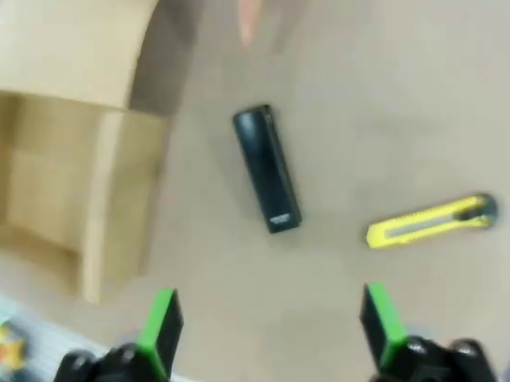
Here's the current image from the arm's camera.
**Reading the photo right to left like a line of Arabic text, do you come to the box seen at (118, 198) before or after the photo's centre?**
after

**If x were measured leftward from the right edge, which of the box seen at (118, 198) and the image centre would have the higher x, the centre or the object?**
the object

